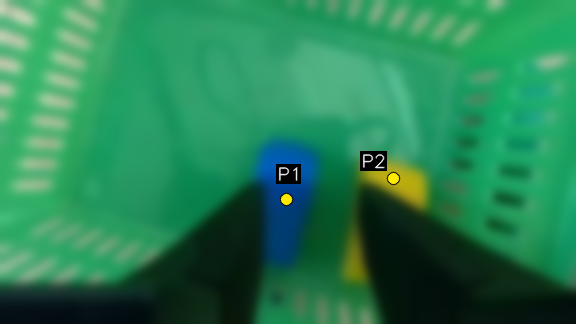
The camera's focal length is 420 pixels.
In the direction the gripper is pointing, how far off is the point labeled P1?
0.8 cm ahead.
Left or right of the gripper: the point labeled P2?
From what I can see, right.
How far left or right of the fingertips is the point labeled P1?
My estimate is 0.8 cm to the left.
